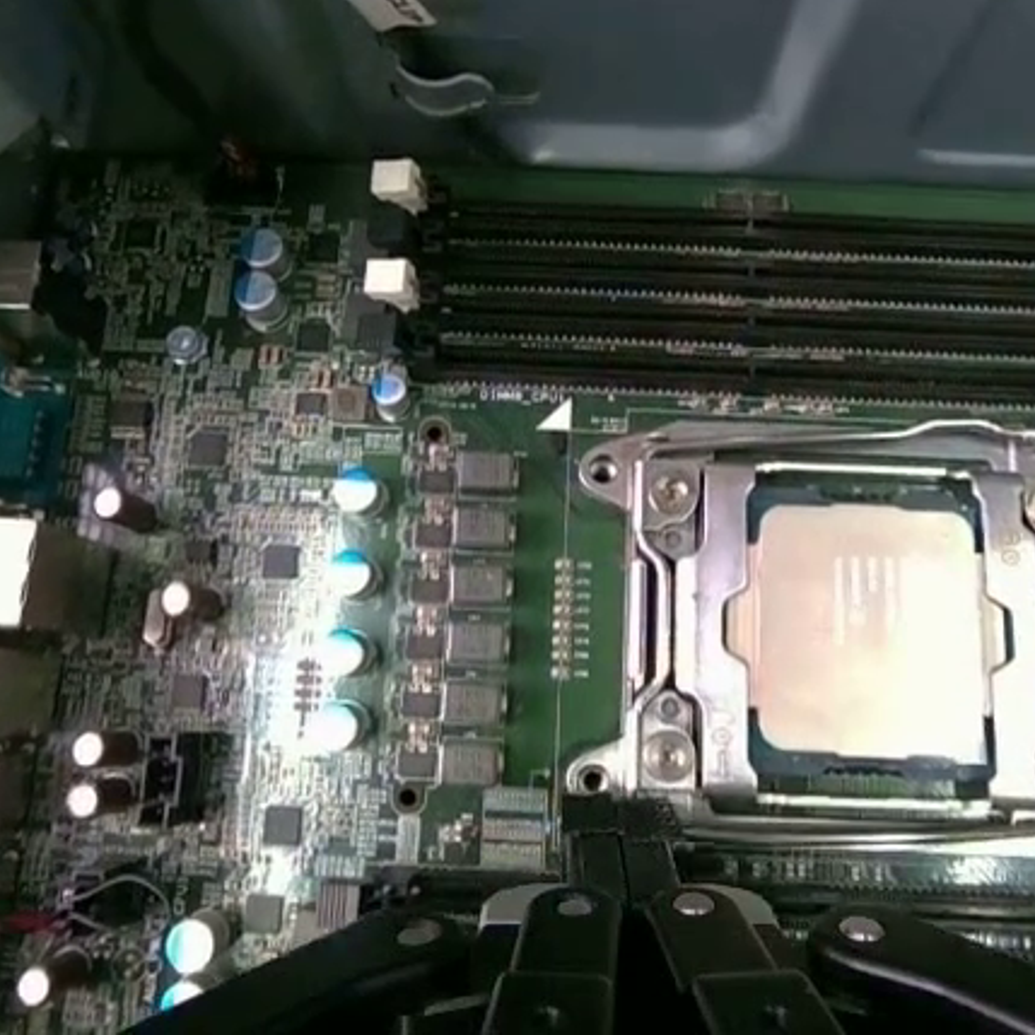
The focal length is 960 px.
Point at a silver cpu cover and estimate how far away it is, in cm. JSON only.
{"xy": [862, 601], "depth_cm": 16.6}
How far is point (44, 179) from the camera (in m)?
0.190
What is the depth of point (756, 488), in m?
0.176
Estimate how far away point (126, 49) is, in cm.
15.6
